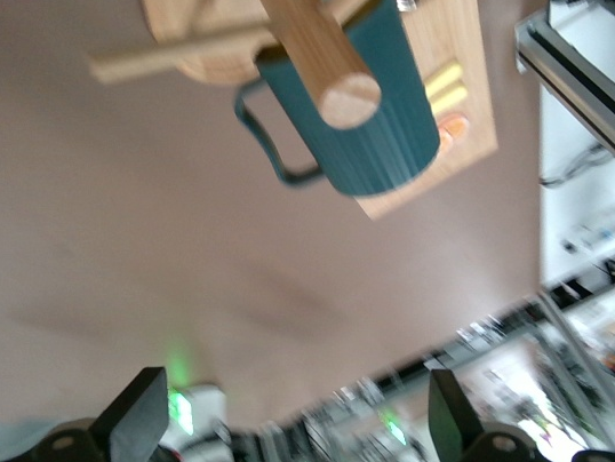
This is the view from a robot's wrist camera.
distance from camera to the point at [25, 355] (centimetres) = 77
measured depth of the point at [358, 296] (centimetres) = 104
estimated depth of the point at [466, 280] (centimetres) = 120
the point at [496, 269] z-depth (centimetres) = 121
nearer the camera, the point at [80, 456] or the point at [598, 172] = point at [80, 456]
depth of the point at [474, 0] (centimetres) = 48
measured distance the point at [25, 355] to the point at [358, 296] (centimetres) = 66
